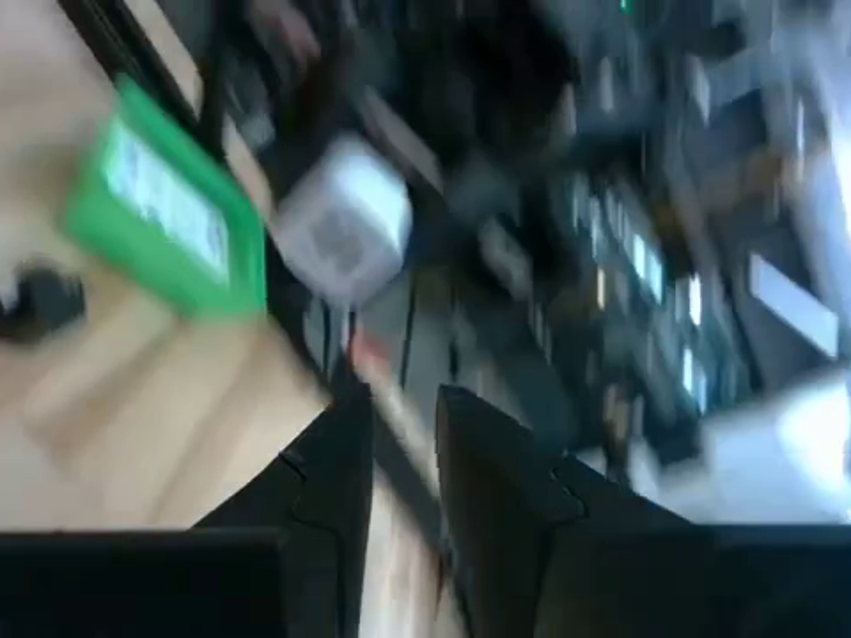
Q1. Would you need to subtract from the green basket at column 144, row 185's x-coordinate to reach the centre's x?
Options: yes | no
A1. no

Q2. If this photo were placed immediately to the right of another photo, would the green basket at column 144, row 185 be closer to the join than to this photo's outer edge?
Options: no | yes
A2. yes

